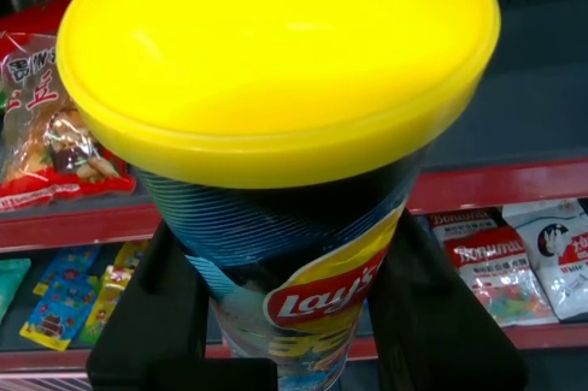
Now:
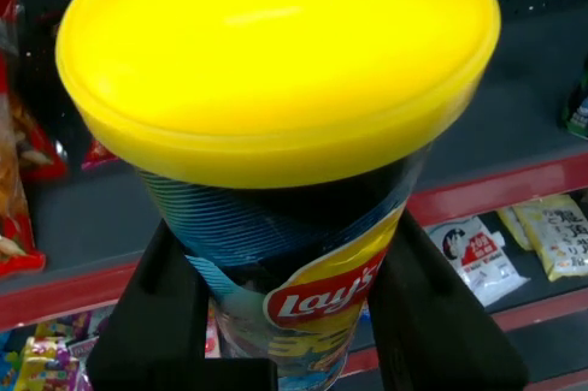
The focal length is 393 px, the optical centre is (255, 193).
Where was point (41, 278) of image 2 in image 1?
[131, 200]
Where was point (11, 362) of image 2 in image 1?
[92, 285]
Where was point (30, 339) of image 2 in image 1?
[110, 268]
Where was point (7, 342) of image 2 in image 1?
[92, 265]
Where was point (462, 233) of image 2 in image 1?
[563, 230]
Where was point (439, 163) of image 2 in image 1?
[559, 134]
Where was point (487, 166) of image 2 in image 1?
out of view
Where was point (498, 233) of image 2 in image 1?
out of view
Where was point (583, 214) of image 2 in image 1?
out of view
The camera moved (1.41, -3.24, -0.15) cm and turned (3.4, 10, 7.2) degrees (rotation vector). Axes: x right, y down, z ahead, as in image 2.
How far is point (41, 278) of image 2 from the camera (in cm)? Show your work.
Same point in image 1: (131, 200)
Lens distortion: small
Corrected for the turn = (131, 200) rotated by (-3.4, -10, -7.2) degrees = (53, 246)
Shift in y = 246 − 278 = -32 px
Pixels from centre = 246 − 193 = 53 px
Depth = (focal length × move down − pixels from centre × move ahead) / shift = (393 × (-3.24) − 53 × (-0.15)) / (-32) = (-1273.32 − (-7.95)) / (-32) = -1265.37 / (-32) = 39.5 cm
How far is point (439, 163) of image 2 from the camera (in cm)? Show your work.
Same point in image 1: (559, 134)
Lens distortion: small
Corrected for the turn = (559, 134) rotated by (-3.4, -10, -7.2) degrees = (453, 133)
Shift in y = 133 − 163 = -30 px
Pixels from centre = 133 − 193 = -60 px
Depth = (focal length × move down − pixels from centre × move ahead) / shift = (393 × (-3.24) − (-60) × (-0.15)) / (-30) = (-1273.32 − 9) / (-30) = -1282.32 / (-30) = 42.7 cm
